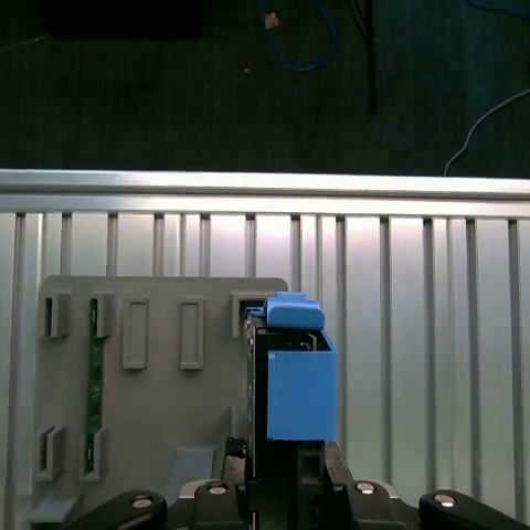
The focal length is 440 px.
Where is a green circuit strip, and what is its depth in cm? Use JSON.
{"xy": [95, 380], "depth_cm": 34.6}
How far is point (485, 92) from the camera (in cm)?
126.3
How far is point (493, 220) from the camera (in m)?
0.394
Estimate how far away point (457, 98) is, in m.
1.256
